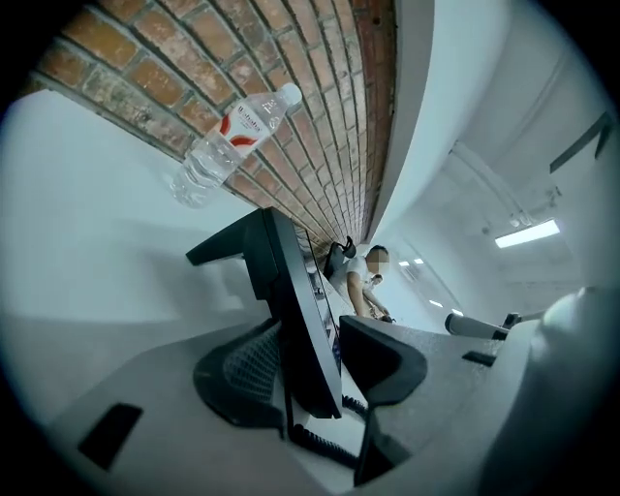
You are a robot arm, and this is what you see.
The camera sees pixel (192, 253) at a depth of 118 mm.
Weighing pixel (387, 240) against pixel (371, 231) for camera distance, the nearer is pixel (371, 231).
Between pixel (231, 136) and pixel (299, 185), the one lying at greater depth is pixel (299, 185).
